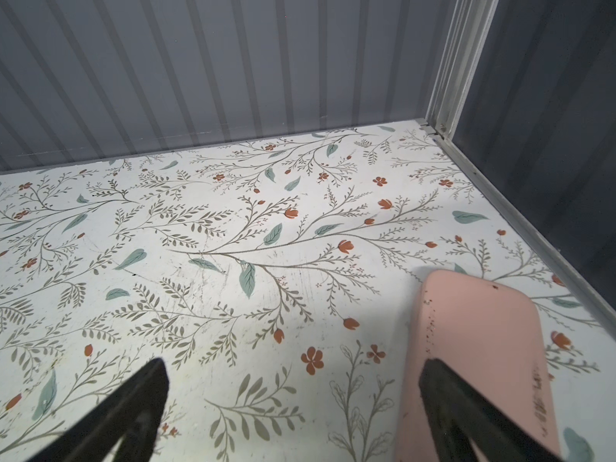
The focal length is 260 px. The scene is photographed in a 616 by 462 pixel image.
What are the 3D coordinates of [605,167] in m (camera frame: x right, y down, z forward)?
(0.260, -0.052, 0.236)

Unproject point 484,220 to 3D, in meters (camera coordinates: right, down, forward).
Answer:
(0.178, -0.011, 0.267)

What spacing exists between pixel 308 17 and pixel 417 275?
1.104 ft

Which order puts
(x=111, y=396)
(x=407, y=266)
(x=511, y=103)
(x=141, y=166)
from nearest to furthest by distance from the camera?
(x=111, y=396)
(x=407, y=266)
(x=511, y=103)
(x=141, y=166)

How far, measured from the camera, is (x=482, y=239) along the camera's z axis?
0.252 meters

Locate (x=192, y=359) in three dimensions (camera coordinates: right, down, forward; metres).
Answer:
(-0.087, 0.090, 0.193)

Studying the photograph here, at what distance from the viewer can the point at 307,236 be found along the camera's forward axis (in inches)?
10.52

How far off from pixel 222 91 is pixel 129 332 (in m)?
0.335

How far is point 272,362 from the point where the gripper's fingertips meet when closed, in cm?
10.4

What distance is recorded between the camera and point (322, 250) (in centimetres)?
25.4

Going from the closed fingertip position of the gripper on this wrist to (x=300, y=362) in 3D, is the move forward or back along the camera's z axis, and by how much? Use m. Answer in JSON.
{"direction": "forward", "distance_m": 0.092}

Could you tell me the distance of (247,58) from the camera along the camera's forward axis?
0.366 meters

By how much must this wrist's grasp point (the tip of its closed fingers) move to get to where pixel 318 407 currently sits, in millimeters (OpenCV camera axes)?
(10, 57, 74)

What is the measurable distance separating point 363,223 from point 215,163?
0.754 ft

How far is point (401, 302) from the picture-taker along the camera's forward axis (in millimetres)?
215

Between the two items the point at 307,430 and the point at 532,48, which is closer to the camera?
the point at 307,430

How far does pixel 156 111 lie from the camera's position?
401 millimetres

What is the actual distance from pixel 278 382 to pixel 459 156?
34.7 centimetres

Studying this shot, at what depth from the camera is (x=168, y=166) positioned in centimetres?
37.3

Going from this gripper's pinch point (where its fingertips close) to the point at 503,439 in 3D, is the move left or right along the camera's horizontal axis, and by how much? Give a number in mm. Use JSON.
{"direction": "right", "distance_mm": 50}

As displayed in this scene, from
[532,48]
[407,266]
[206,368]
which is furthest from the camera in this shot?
[532,48]

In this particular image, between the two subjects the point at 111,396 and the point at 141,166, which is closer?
the point at 111,396

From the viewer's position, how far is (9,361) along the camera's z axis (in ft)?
0.645

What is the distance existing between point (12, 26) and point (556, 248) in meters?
0.690

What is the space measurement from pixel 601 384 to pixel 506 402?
0.082 meters

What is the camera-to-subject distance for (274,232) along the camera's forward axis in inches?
10.78

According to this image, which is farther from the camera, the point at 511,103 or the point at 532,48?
the point at 511,103
